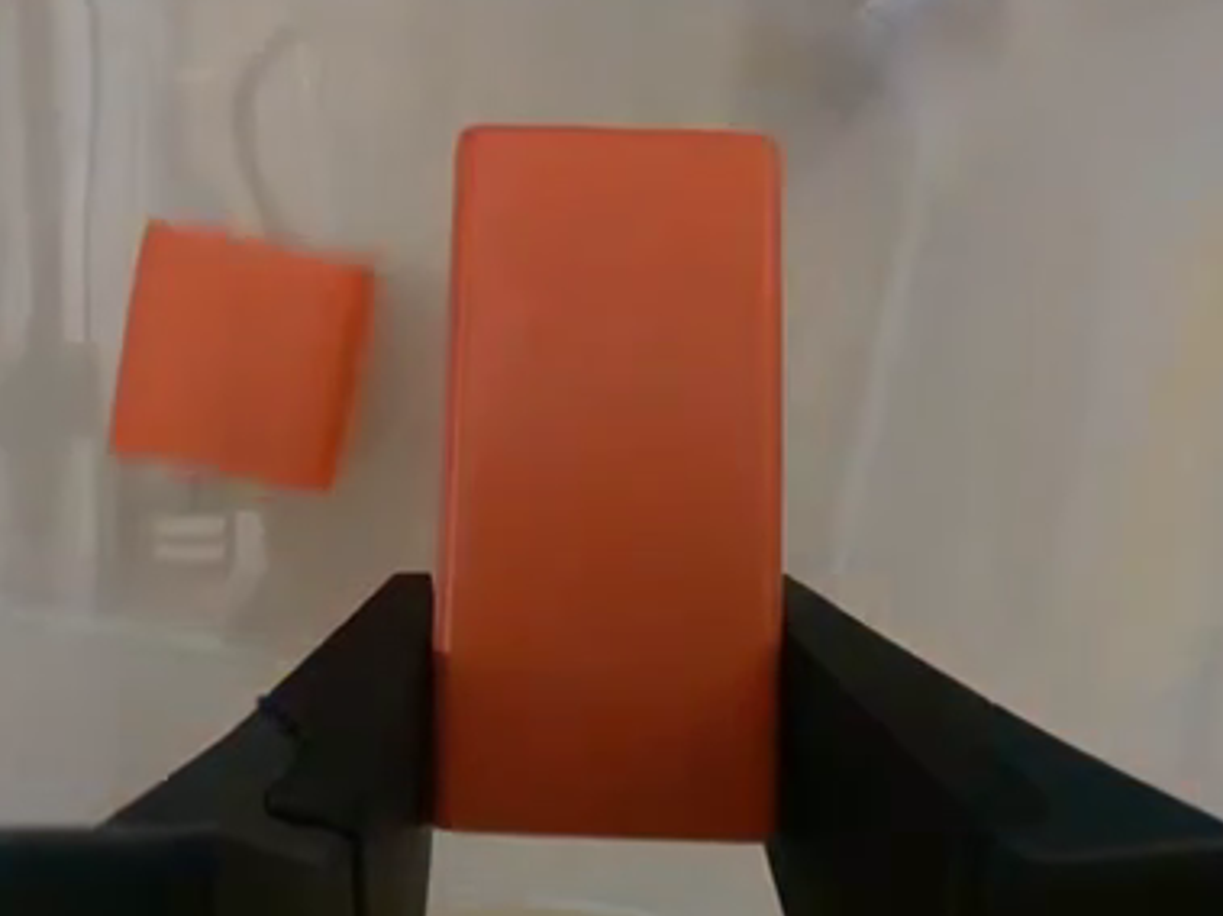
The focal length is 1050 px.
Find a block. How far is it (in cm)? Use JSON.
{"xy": [253, 308], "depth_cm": 13.1}
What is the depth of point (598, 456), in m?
0.088
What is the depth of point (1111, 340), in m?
0.187
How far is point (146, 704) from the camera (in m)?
0.165
